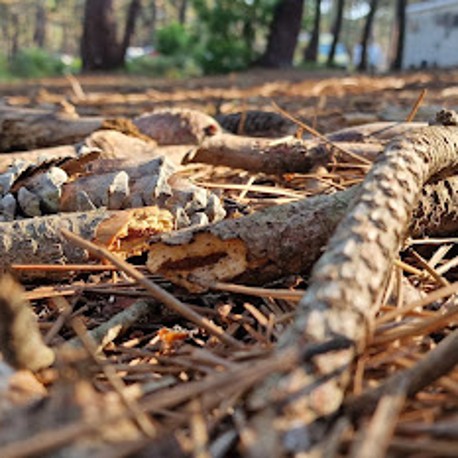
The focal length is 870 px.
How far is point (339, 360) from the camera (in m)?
0.307
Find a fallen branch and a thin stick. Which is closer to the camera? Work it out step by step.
Fallen branch: pixel (382, 242), depth ≈ 34.0 cm
Thin stick: pixel (152, 287), depth ≈ 38.0 cm
Depths: 34.0 < 38.0
Closer: fallen branch
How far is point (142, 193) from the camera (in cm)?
50.5
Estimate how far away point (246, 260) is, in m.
0.411
